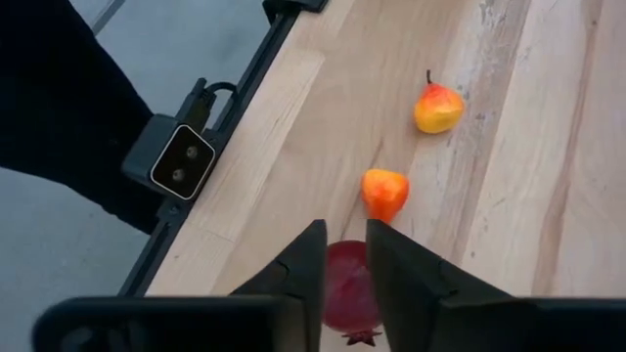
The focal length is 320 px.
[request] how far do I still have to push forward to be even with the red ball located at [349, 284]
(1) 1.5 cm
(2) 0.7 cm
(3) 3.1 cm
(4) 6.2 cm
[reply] (3)
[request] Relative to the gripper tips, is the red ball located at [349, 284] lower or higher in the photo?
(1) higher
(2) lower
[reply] (2)
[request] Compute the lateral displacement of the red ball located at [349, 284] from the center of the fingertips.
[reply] 0.7 cm right
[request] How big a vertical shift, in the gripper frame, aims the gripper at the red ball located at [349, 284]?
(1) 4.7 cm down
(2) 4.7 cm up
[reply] (1)
